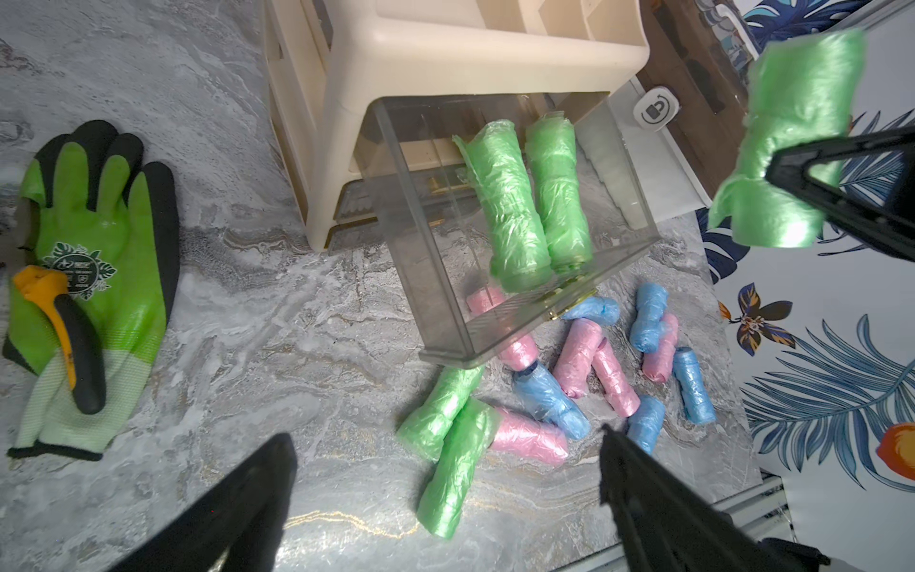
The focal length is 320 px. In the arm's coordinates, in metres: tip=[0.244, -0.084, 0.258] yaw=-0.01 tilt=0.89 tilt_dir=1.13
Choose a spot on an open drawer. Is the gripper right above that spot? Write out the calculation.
Open drawer: at (406, 208)
Where the gripper would land: (333, 403)
Error right in the picture ≈ -0.004 m
Error up in the picture ≈ 0.093 m
Picture right, in the arm's axes = (cos(yaw), sin(yaw)) = (cos(-0.01), sin(-0.01)) = (1.000, -0.010)
Picture up, in the arm's axes = (-sin(yaw), cos(yaw)) = (0.010, 1.000)
Move = error right × picture right + error up × picture up = -0.004 × (1.000, -0.010) + 0.093 × (0.010, 1.000) = (-0.003, 0.093) m
New position = tip + move = (0.244, -0.084) + (-0.003, 0.093) = (0.241, 0.009) m
Length of the move = √((-0.003)² + 0.093²) = 0.093 m
Lined up (within 0.02 m)? 0.093 ≥ 0.02, so no
